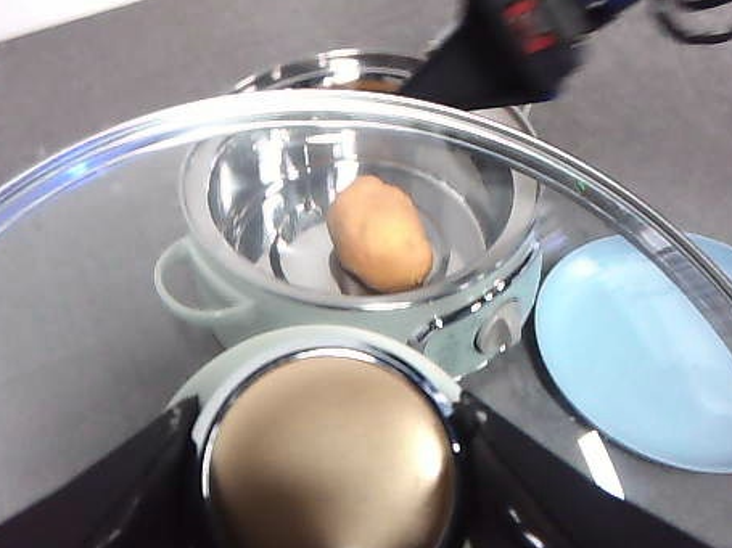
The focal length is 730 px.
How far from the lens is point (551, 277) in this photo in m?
0.569

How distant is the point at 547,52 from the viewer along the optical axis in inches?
14.54

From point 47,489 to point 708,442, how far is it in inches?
17.28

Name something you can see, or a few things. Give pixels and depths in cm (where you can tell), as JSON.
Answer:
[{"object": "glass lid", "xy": [12, 368]}, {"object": "orange-brown potato", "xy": [380, 237], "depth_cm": 47.9}]

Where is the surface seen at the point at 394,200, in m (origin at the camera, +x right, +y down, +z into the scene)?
(0.020, -0.050, 0.498)

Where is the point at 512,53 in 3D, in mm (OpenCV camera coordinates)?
(73, -111, 371)

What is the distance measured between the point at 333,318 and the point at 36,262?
1.041ft

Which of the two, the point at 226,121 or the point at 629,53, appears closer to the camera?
the point at 226,121

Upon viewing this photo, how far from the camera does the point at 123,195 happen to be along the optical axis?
0.640 metres

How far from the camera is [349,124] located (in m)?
0.201

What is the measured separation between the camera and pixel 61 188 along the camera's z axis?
0.572 ft

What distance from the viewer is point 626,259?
0.586 metres

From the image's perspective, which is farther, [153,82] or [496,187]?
[153,82]

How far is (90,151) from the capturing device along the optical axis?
0.175 metres

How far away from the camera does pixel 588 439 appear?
50.5cm

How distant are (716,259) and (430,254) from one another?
0.784ft

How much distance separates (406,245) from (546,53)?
0.514ft

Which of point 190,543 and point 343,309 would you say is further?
point 343,309
